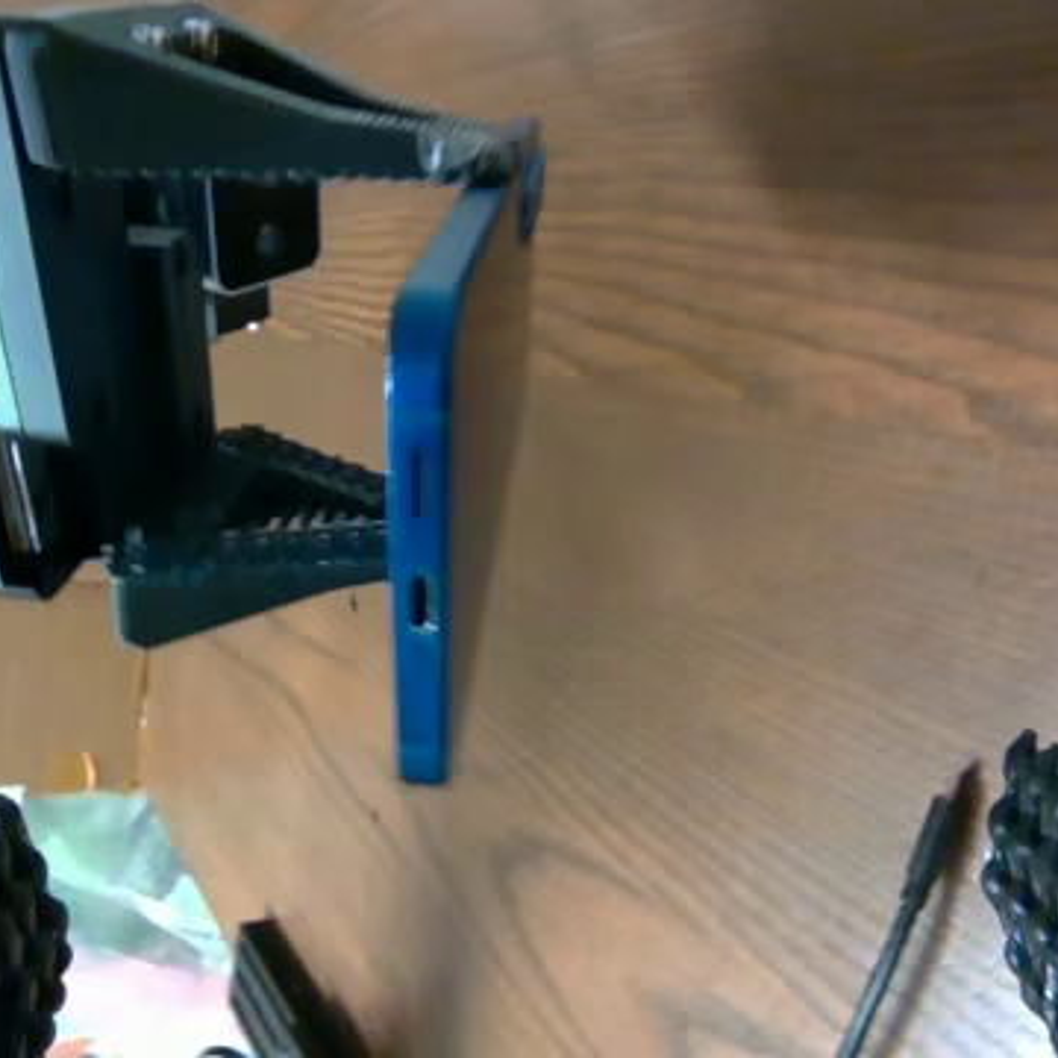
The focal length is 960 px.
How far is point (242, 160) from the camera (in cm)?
15.0
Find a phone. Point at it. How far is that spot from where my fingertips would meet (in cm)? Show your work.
Where the fingertips would meet: pixel (488, 875), depth ≈ 9.5 cm
Phone: pixel (462, 304), depth ≈ 12.2 cm
Ahead = object depth - fingertip depth = 12.2 - 9.5 = 2.7 cm
Right of the fingertips ≈ -0.3 cm
Down from the fingertips ≈ -6.3 cm
Distance = √(ahead² + right² + down²) = √(2.7² + (-0.3)² + (-6.3)²) = 6.9 cm
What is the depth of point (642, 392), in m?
0.365
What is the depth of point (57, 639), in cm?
88.0
